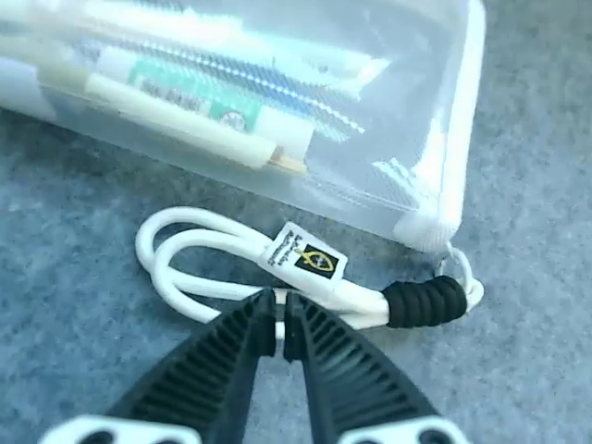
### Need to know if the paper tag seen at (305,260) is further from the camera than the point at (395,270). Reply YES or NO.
NO

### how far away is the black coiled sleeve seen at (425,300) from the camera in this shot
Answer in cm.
About 15.0cm from the camera.

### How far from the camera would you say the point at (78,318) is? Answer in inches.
Maybe 5.4in.

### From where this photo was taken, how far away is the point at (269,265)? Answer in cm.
The camera is 14.1cm from the point at (269,265).

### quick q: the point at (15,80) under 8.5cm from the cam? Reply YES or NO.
NO

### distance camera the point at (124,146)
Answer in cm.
Approximately 15.6cm.

